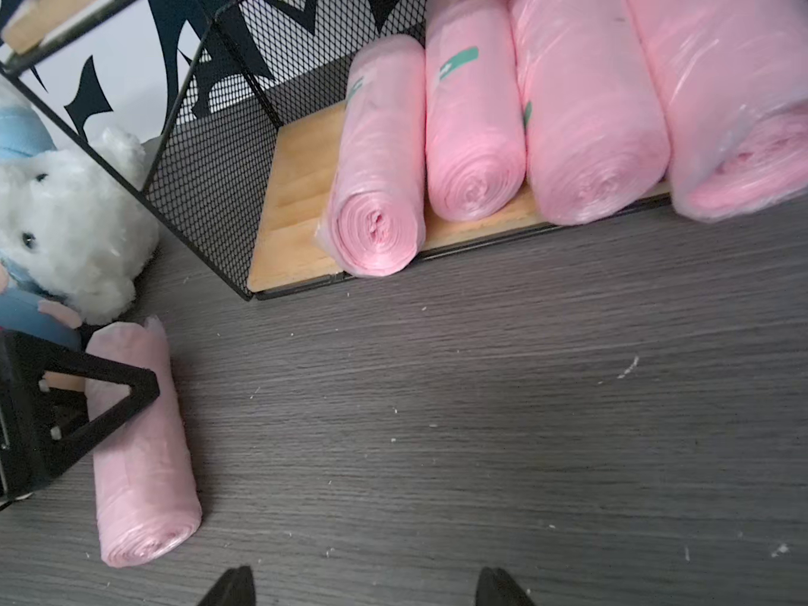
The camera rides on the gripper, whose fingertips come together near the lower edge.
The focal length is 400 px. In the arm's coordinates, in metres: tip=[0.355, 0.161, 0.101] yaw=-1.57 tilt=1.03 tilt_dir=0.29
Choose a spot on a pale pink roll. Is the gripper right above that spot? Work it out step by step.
Pale pink roll: at (775, 110)
Spot straight below the gripper: (463, 592)
Error right in the picture ≈ 0.129 m
Error up in the picture ≈ 0.127 m
Picture right, in the arm's axes = (cos(yaw), sin(yaw)) = (cos(-1.57), sin(-1.57)) = (0.001, -1.000)
Picture up, in the arm's axes = (-sin(yaw), cos(yaw)) = (1.000, 0.001)
Move = error right · picture right + error up · picture up = 0.129 · (0.001, -1.000) + 0.127 · (1.000, 0.001) = (0.127, -0.129) m
Goal = tip + move = (0.355, 0.161) + (0.127, -0.129) = (0.482, 0.032) m
Length of the move = √(0.127² + (-0.129)²) = 0.181 m
Lined up (within 0.02 m)? 0.181 ≥ 0.02, so no
